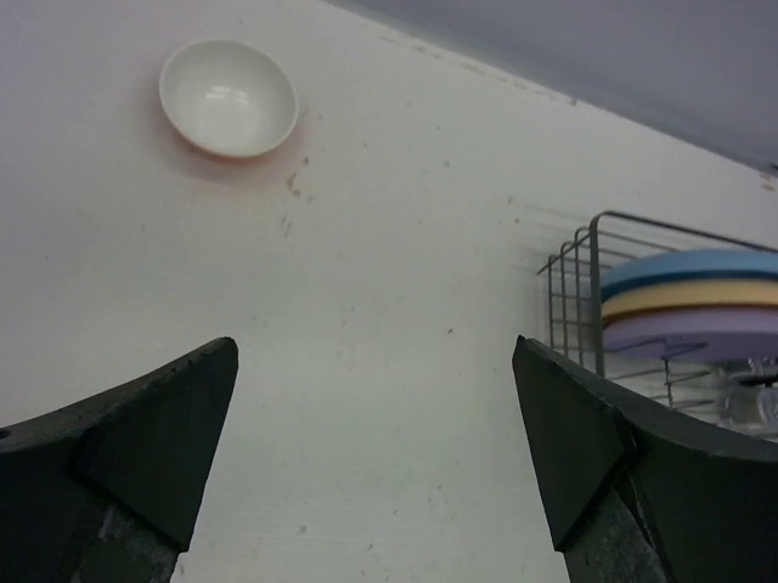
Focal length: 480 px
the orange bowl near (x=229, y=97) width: 12.0 cm
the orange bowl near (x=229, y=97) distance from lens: 46.4 cm
